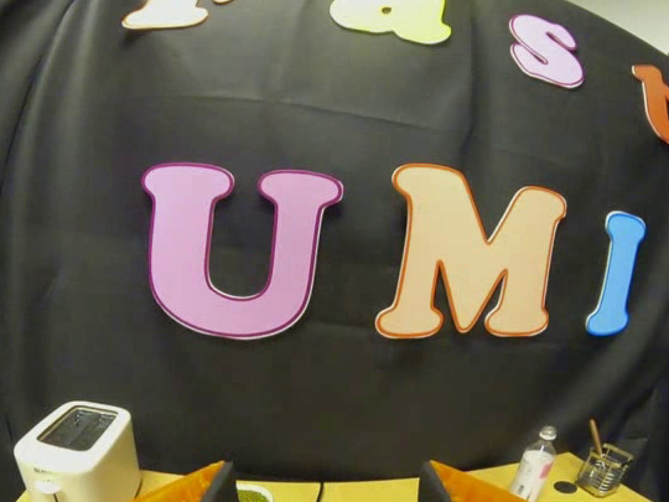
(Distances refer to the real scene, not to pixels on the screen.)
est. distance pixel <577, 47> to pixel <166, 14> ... 860 mm.
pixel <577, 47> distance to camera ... 660 mm.
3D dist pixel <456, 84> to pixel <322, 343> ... 548 mm.
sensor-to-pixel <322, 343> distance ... 591 mm.
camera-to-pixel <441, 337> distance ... 621 mm.
